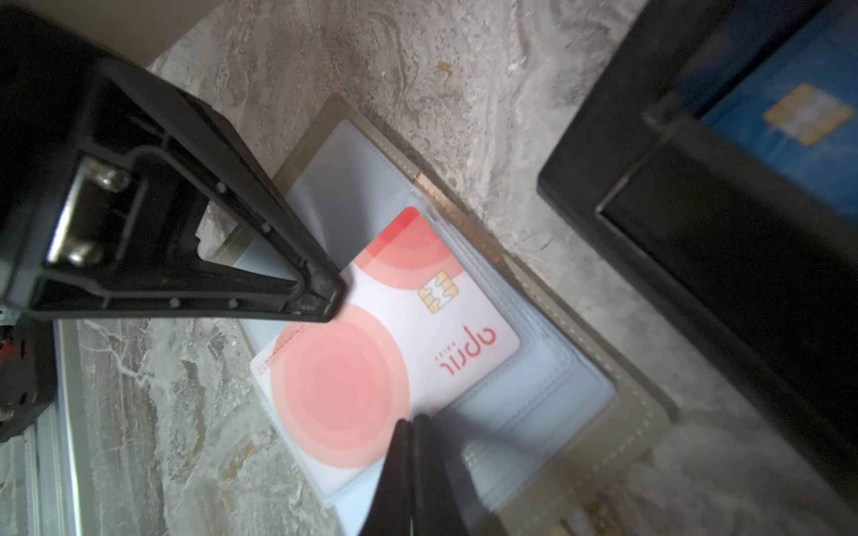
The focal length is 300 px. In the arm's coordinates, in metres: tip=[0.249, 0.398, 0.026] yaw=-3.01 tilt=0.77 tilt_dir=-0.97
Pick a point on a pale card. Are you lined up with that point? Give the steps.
Pale card: pixel (371, 362)
Where the gripper would land if it went straight down: (419, 423)
Gap right in the picture ≈ -0.013 m
Gap up in the picture ≈ 0.020 m
Picture right, in the arm's axes = (cos(yaw), sin(yaw)) = (cos(-3.01), sin(-3.01)) = (-0.991, -0.131)
Picture up, in the arm's axes = (-sin(yaw), cos(yaw)) = (0.131, -0.991)
Move = gap right · picture right + gap up · picture up = -0.013 · (-0.991, -0.131) + 0.020 · (0.131, -0.991) = (0.016, -0.018) m
Target = tip + move = (0.249, 0.398) + (0.016, -0.018) = (0.265, 0.380) m
Distance to move = √(0.016² + (-0.018)²) = 0.024 m
Lined up (within 0.02 m)? 0.024 ≥ 0.02, so no
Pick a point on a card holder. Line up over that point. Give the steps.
Card holder: pixel (626, 417)
Where the gripper would land if it went straight down: (419, 423)
Gap right in the picture ≈ 0.061 m
Gap up in the picture ≈ 0.009 m
Picture right, in the arm's axes = (cos(yaw), sin(yaw)) = (cos(-3.01), sin(-3.01)) = (-0.991, -0.131)
Picture up, in the arm's axes = (-sin(yaw), cos(yaw)) = (0.131, -0.991)
Move = gap right · picture right + gap up · picture up = 0.061 · (-0.991, -0.131) + 0.009 · (0.131, -0.991) = (-0.059, -0.017) m
Target = tip + move = (0.249, 0.398) + (-0.059, -0.017) = (0.190, 0.381) m
Distance to move = √((-0.059)² + (-0.017)²) = 0.061 m
Lined up to begin with (within 0.02 m)? 0.061 ≥ 0.02, so no
